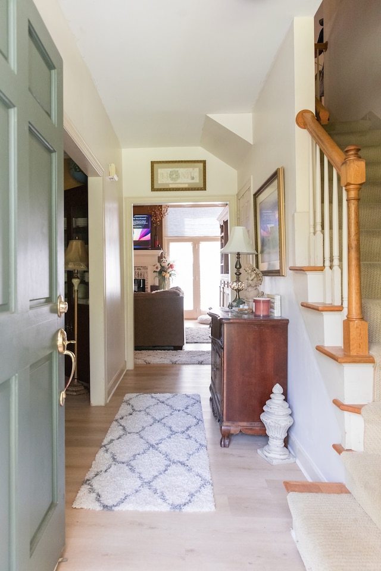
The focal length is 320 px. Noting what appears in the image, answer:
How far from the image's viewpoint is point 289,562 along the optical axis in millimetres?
1261

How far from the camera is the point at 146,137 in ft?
12.3

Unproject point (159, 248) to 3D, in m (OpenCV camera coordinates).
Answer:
(-0.85, -1.00, 8.62)

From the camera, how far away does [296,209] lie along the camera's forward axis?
205 cm

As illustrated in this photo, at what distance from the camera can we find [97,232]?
9.85 feet

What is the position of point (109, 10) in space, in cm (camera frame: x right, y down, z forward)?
(-51, -175, 201)

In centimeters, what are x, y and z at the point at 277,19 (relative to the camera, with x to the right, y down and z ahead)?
(57, -176, 209)

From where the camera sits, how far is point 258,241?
306 centimetres

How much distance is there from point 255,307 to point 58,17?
2.26 metres

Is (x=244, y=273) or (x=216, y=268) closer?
(x=244, y=273)

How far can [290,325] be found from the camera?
7.18ft

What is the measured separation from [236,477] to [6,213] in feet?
5.94

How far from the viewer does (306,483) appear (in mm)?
1378

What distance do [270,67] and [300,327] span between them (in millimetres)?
2106

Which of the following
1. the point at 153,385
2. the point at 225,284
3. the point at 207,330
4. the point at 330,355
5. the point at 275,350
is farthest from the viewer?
the point at 207,330

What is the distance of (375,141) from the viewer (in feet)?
8.71

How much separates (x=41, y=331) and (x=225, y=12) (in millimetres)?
2256

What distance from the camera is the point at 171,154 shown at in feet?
13.4

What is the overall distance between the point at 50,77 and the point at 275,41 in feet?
6.00

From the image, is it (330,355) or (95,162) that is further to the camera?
(95,162)

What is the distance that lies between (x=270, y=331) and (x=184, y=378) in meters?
1.81

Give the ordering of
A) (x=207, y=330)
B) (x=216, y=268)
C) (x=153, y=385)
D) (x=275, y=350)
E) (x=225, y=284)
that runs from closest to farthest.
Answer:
(x=275, y=350), (x=153, y=385), (x=225, y=284), (x=207, y=330), (x=216, y=268)
